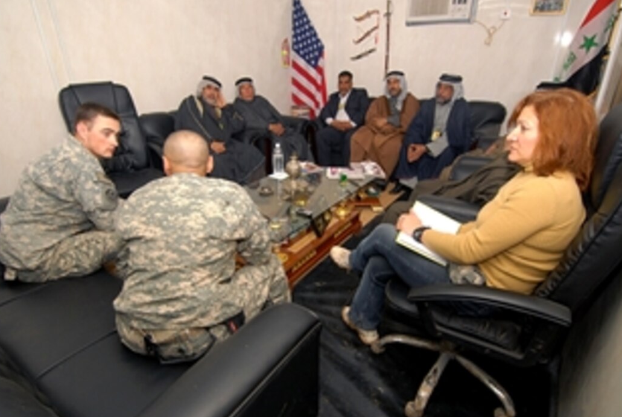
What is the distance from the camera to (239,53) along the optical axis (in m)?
3.71

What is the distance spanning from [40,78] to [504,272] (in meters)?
3.18

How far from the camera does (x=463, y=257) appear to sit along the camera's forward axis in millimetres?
1058

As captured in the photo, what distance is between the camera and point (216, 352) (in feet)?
2.42

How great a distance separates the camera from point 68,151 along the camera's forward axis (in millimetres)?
1383

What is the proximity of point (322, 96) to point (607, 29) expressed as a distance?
280cm

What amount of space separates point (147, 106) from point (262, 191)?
1705mm

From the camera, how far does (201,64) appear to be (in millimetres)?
3382

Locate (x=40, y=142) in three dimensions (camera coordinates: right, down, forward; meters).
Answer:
(-2.10, -0.51, 2.51)

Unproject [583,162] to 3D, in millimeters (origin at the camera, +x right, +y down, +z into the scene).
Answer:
(818, -138, 977)

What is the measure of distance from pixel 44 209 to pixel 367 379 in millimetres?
1556

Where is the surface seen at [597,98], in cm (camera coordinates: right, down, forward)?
(186, -71, 211)

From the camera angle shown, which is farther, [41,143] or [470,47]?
[470,47]

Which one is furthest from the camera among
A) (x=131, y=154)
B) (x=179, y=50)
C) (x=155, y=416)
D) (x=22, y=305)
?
(x=179, y=50)

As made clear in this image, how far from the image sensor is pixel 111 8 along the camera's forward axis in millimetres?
2620

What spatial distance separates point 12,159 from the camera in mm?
2411

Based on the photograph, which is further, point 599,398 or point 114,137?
point 114,137

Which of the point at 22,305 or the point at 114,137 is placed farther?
the point at 114,137

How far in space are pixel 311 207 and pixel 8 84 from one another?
7.55ft

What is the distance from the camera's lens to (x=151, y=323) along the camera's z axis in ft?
3.23

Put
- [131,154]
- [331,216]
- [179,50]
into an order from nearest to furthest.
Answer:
1. [331,216]
2. [131,154]
3. [179,50]

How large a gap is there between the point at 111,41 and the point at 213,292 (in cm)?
270

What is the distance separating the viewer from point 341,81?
3.81 m
